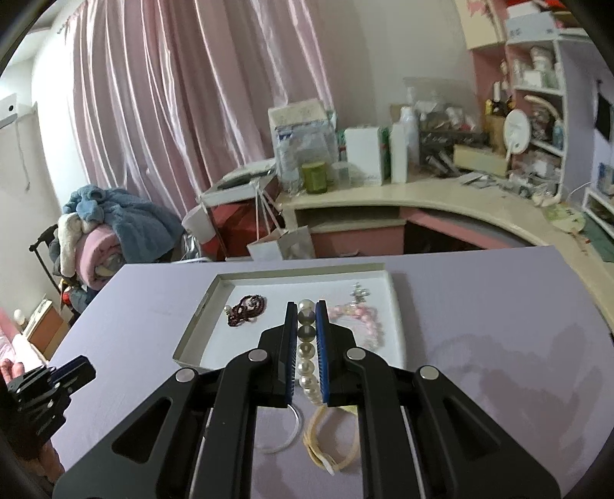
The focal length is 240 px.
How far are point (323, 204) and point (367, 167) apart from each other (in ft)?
0.628

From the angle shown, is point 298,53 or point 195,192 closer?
point 298,53

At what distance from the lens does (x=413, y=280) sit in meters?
0.346

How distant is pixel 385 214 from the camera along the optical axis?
0.737m

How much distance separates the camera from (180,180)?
104.2 cm

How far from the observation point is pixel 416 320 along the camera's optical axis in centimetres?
28.5

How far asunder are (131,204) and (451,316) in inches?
53.11

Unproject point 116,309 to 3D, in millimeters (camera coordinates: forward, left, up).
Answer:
(415, 450, -143)

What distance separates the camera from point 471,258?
13.86 inches

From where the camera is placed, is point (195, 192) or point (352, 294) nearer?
point (352, 294)

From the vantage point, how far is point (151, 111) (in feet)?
2.773

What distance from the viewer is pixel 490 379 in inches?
7.13

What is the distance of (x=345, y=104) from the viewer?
85.4 centimetres

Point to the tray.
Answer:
(200,319)

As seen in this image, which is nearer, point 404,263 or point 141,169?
point 404,263

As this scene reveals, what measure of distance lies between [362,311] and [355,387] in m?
0.253

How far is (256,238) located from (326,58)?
2.436ft

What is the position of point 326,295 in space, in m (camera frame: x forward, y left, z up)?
(0.359, -0.030, -0.070)
